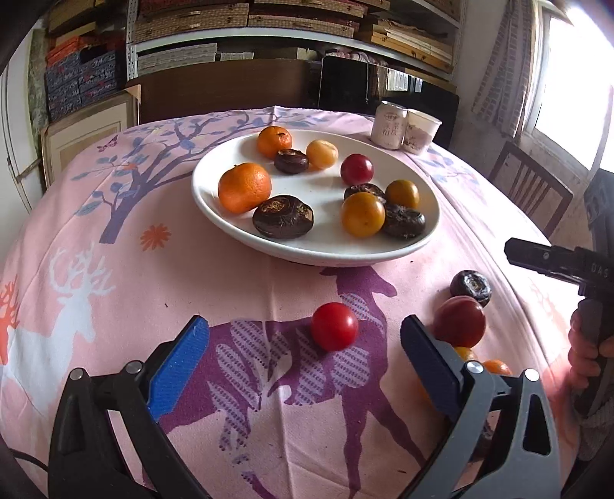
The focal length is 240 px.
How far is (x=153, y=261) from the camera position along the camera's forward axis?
0.17 m

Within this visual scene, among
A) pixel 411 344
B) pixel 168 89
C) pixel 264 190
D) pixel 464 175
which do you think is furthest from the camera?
pixel 168 89

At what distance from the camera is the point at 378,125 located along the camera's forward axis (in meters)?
0.39

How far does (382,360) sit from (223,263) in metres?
0.14

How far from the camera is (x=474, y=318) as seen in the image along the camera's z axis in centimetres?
12.1

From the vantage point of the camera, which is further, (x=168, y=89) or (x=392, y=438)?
(x=168, y=89)

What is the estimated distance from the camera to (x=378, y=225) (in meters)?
0.18

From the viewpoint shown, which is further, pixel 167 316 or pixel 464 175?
pixel 464 175

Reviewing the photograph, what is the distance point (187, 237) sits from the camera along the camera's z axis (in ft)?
0.62

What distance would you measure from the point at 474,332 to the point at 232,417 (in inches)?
6.18

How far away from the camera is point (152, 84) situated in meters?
0.71

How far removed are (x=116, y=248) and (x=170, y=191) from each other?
9.3 cm

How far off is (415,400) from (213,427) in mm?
121

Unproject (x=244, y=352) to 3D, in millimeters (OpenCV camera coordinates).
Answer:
(-36, 60, 131)

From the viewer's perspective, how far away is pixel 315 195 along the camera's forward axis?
24.2cm

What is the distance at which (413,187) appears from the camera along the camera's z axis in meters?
0.22

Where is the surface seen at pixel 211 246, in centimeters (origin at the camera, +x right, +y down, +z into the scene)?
(-7.7, -0.5, 18.5)

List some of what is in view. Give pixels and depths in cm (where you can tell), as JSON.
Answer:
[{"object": "white plate", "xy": [215, 207]}, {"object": "darker red fruit", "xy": [459, 321], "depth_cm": 12.4}, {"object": "wooden chair", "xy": [530, 188]}, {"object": "small red tomato", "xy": [334, 326], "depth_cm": 12.5}, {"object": "dark chestnut", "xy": [470, 286], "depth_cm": 16.0}, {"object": "drink can", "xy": [390, 124], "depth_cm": 37.2}]
